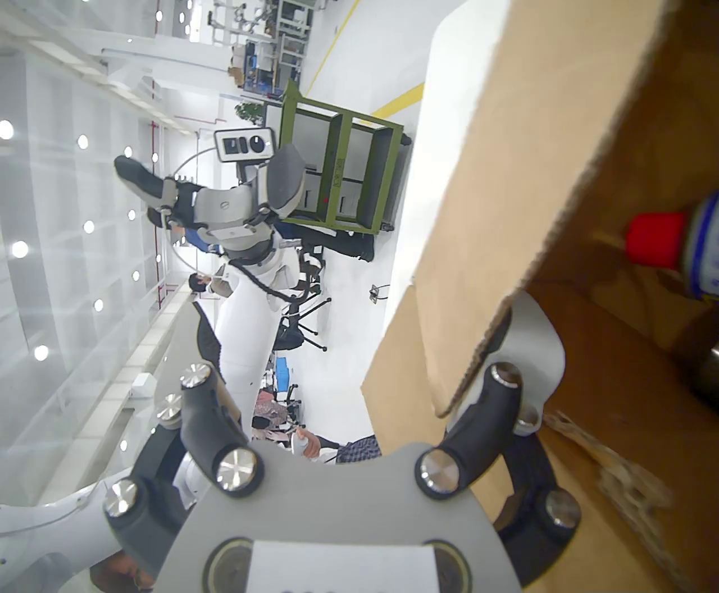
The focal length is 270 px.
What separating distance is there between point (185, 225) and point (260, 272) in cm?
11.0

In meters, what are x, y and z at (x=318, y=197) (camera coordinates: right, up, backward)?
(-0.215, 0.581, -1.786)

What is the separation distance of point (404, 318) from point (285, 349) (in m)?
3.018

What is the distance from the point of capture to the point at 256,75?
4.370 m

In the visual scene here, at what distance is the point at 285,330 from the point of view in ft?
9.769

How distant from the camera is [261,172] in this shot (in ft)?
0.793

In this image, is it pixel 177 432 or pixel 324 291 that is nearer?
pixel 177 432

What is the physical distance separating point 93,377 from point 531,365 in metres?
6.625

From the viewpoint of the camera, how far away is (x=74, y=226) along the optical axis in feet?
13.389

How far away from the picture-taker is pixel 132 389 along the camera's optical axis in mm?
4812

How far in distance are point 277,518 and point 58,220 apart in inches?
231.59

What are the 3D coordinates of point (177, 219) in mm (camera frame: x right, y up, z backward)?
(-159, 60, -244)

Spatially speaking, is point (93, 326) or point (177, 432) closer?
point (177, 432)

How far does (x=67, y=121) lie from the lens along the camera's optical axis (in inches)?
147.51

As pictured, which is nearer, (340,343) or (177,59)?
(340,343)

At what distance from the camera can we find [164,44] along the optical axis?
4.121m

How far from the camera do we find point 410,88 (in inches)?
64.97

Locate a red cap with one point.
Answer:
[655, 239]
